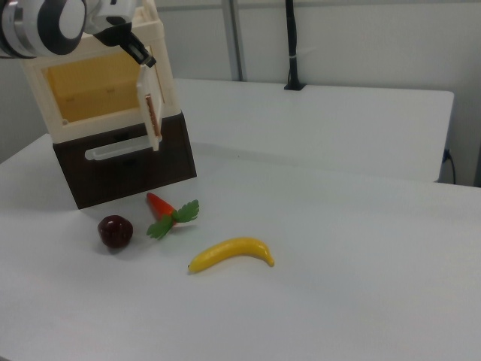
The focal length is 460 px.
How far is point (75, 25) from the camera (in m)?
0.73
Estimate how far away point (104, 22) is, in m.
0.81
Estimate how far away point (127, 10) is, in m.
0.79
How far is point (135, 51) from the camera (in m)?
0.91
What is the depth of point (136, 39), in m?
0.92
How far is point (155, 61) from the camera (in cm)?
100.8
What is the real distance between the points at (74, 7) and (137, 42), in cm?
21.4
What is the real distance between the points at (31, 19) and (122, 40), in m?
0.21
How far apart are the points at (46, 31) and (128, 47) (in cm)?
21.6
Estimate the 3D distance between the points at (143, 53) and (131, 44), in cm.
2.8
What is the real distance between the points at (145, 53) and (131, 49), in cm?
2.9
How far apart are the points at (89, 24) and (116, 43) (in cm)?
7.7
